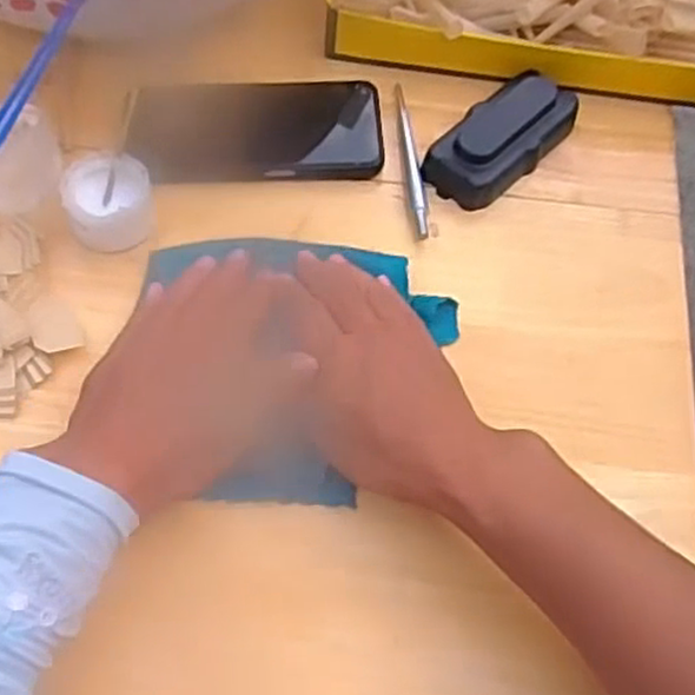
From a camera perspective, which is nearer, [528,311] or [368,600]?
[368,600]

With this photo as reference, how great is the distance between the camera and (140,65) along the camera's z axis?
1.783 feet

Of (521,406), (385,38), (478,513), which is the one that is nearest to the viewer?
(478,513)

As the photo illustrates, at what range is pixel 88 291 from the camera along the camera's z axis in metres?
0.452

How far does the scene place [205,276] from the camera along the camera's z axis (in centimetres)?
44.7

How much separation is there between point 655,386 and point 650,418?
2.1cm

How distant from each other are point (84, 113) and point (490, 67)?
0.856 ft

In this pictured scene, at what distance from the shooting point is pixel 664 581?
32.5cm

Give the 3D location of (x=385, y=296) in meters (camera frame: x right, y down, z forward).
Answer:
(0.019, -0.026, 0.443)

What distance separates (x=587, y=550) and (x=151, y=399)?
0.210 metres

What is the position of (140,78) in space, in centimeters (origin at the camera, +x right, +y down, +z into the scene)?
(-13.8, -17.4, 54.2)

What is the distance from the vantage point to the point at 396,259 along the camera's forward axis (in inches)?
18.47

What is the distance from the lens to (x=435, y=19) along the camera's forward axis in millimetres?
526

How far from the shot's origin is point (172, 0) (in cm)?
54.3

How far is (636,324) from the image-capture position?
47.3cm

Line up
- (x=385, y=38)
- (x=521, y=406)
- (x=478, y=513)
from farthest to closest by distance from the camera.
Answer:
(x=385, y=38)
(x=521, y=406)
(x=478, y=513)

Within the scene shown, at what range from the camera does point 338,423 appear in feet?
1.287

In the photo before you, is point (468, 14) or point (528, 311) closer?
point (528, 311)

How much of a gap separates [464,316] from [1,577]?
0.970ft

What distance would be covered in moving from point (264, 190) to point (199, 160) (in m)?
0.050

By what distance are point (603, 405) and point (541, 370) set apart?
3.9cm

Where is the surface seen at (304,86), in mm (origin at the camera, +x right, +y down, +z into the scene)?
(-30, -167, 547)

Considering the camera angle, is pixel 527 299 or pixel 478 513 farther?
pixel 527 299
